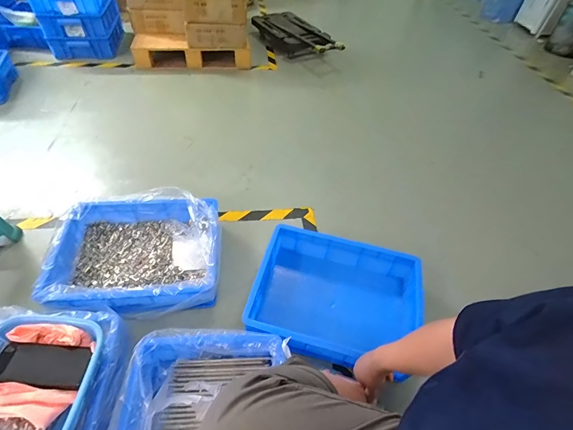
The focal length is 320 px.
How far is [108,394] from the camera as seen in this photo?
2.022ft

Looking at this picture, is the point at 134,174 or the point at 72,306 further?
the point at 134,174

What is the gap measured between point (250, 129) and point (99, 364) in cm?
150.6

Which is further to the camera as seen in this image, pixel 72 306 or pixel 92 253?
pixel 92 253

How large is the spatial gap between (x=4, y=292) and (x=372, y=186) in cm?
149.0

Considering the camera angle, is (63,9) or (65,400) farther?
(63,9)

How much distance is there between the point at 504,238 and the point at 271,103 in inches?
56.14

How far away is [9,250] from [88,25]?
1.28 m

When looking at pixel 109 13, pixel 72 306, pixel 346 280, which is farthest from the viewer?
pixel 109 13

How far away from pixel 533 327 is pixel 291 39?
6.233 feet

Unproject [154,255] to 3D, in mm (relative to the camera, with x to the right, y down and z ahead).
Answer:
(-372, 115, 898)

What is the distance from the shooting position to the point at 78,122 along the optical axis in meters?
1.31

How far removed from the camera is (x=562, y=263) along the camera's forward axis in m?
1.50

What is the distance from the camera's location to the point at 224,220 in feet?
3.39

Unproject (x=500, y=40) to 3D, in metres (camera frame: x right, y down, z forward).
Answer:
(1.420, -1.156, 2.124)

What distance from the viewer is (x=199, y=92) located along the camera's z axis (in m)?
1.76

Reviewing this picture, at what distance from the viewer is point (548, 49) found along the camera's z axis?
1712mm

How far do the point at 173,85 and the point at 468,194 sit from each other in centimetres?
158.3

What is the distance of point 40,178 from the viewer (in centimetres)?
112.5

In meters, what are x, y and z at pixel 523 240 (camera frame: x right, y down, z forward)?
(1.173, 0.129, 1.582)

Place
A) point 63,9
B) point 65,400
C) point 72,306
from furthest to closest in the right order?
point 63,9 → point 72,306 → point 65,400

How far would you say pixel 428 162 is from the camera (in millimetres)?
1575

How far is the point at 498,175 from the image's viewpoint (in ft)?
4.44
